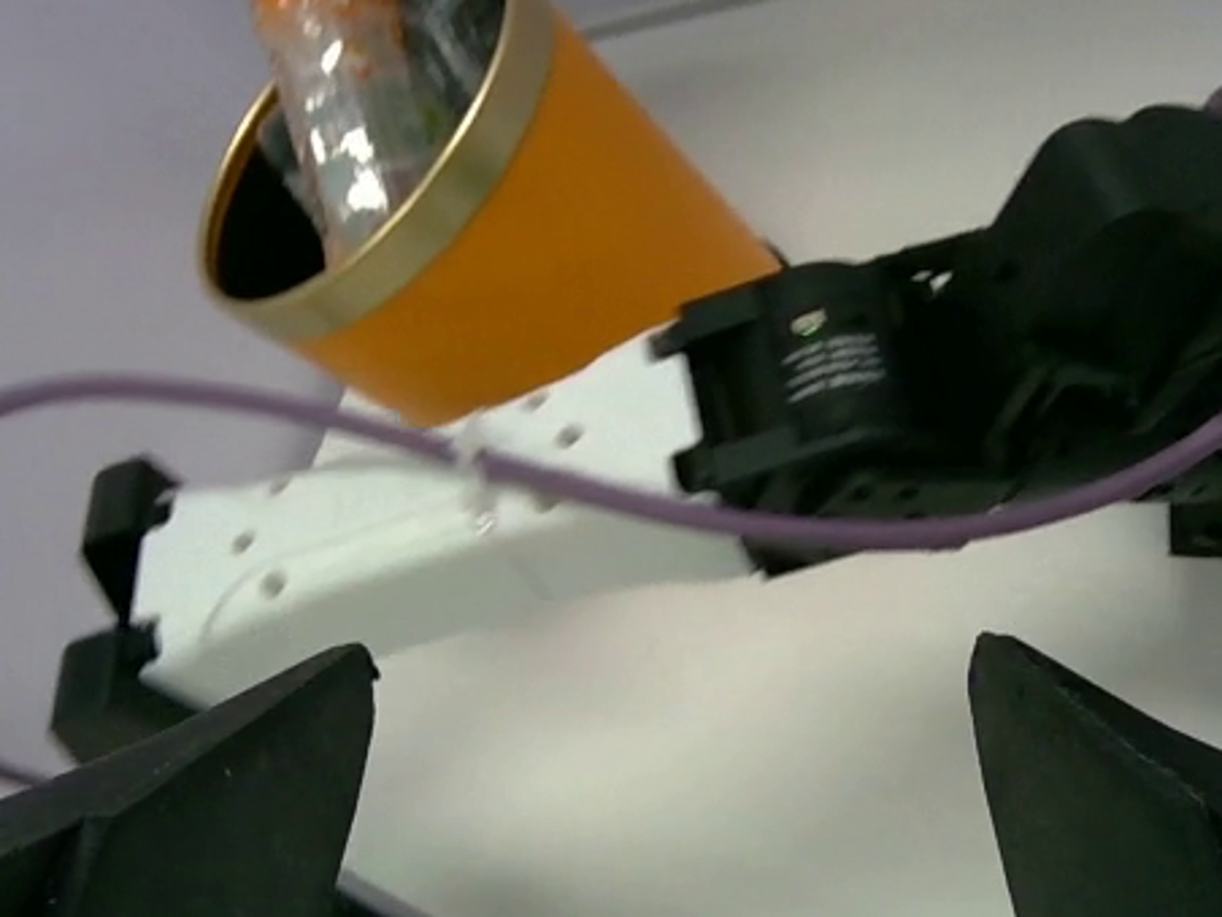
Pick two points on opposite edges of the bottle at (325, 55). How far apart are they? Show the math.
True span ~ 5.9 cm
Edges: (272, 70), (400, 35)
Span in the image = sqrt((400 - 272)**2 + (70 - 35)**2) = 133 px
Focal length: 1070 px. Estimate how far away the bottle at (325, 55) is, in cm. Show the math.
Distance from the camera = focal length * true span / span in the image = 1070 * 5.9 / 133 = 47.5 cm
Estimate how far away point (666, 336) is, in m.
0.301
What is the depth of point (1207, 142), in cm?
25.3
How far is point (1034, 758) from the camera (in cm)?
12.1
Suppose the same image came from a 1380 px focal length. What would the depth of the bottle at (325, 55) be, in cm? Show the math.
Distance from the camera = focal length * true span / span in the image = 1380 * 5.9 / 133 = 61.2 cm
